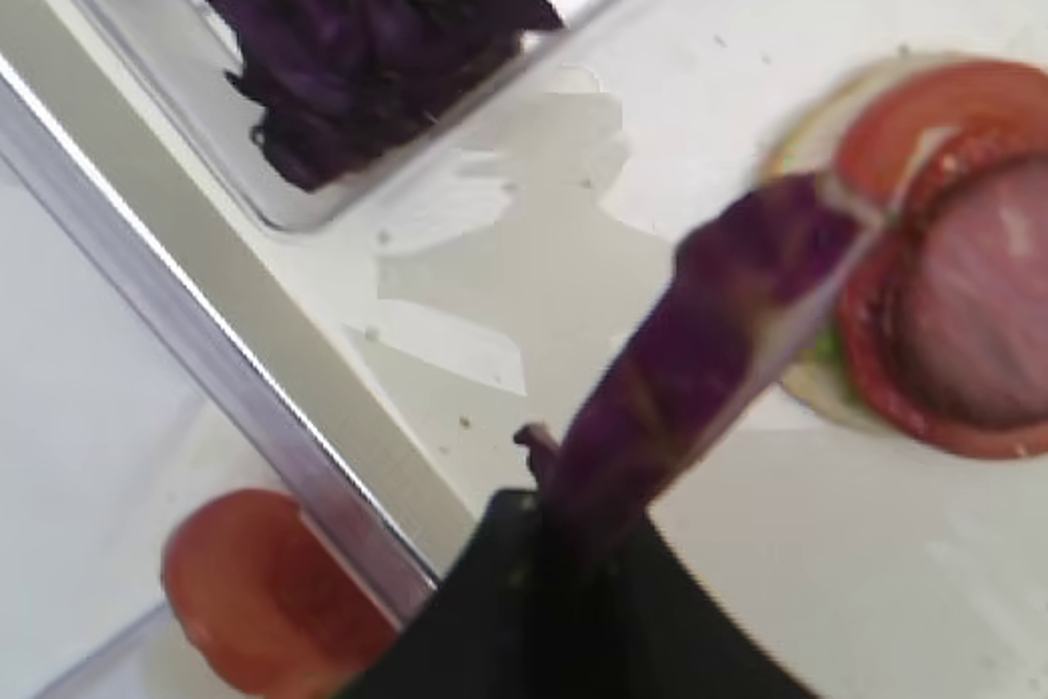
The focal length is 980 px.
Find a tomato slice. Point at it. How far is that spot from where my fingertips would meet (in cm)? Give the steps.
Where the fingertips would meet: pixel (568, 563), depth ≈ 12.1 cm
Tomato slice: pixel (274, 613), depth ≈ 20.7 cm
Ahead = object depth − fingertip depth = 20.7 − 12.1 = 8.6 cm
Right of the fingertips ≈ -6.1 cm
Down from the fingertips ≈ 3.0 cm
Distance = √(ahead² + right² + down²) = √(8.6² + (-6.1)² + 3.0²) = 11.0 cm
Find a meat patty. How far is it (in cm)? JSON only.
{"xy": [1028, 300], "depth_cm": 20.7}
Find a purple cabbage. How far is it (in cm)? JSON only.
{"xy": [368, 11], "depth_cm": 20.6}
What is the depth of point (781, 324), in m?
0.088
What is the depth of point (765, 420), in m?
0.251
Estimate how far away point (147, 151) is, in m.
0.234
